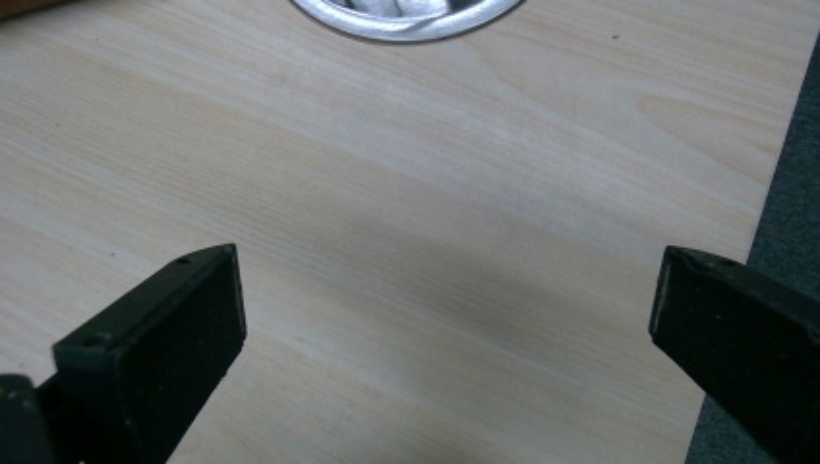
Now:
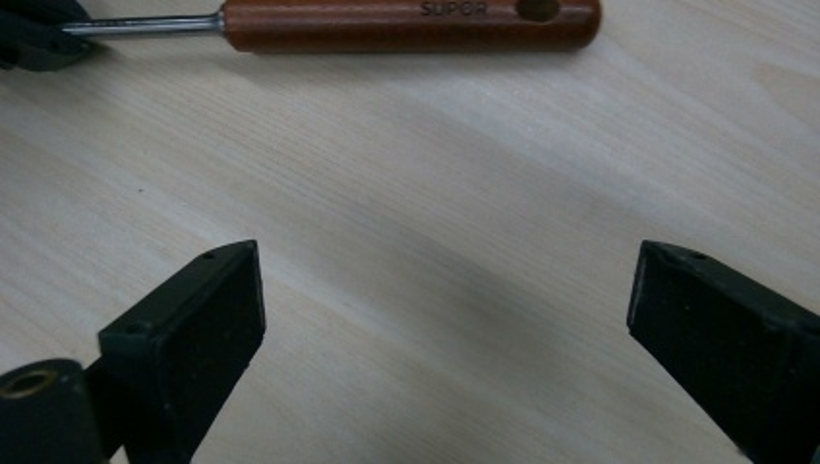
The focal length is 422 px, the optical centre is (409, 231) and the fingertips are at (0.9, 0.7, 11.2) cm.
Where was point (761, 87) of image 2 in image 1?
[644, 115]
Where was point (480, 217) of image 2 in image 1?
[412, 249]
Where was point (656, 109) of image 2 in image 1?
[556, 139]
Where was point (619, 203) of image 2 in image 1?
[533, 224]
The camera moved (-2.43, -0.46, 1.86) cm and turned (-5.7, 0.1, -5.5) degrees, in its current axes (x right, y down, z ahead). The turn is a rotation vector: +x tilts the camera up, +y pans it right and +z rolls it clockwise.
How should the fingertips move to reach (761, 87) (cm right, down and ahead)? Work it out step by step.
In image 1: (644, 115)
Lens distortion: small
Corrected for the turn = (644, 115) rotated by (5.7, -0.1, 5.5) degrees = (663, 93)
Shift in x = 663 - 761 = -98 px
Pixels from centre = 663 - 409 = 254 px
Depth = (focal length * move right - pixels from centre * move ahead) / shift = (422 * (-2.43) - 254 * 1.86) / (-98) = (-1025.46 - 472.44) / (-98) = -1497.9 / (-98) = 15.3 cm
Right of the camera: about 12.9 cm
Down from the camera: about -5.3 cm
From the fingertips = (right, down, depth) - fingertips = (12.9, -5.3, 15.3) - (0.9, 0.7, 11.2) = (12.0, -6.0, 4.1) cm
Between the fingers? no
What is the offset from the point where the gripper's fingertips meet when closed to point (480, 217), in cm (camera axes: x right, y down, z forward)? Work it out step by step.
In image 1: (412, 249)
Lens distortion: small
Corrected for the turn = (412, 249) rotated by (5.7, -0.1, 5.5) degrees = (412, 207)
Shift in x = 412 - 480 = -68 px
Pixels from centre = 412 - 409 = 3 px
Depth = (focal length * move right - pixels from centre * move ahead) / shift = (422 * (-2.43) - 3 * 1.86) / (-68) = (-1025.46 - 5.58) / (-68) = -1031.04 / (-68) = 15.2 cm
Right of the camera = (x - centre x) * depth / focal length = (480 - 409) * 15.2 / 422 = 2.6 cm
Down from the camera = (y - centre y) * depth / focal length = (217 - 231) * 15.2 / 422 = -0.5 cm
From the fingertips = (right, down, depth) - fingertips = (2.6, -0.5, 15.2) - (0.9, 0.7, 11.2) = (1.7, -1.2, 4.0) cm
Between the fingers? no
